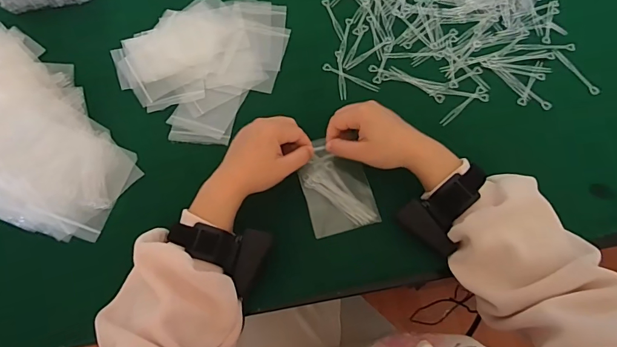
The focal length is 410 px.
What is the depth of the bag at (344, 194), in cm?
49.1
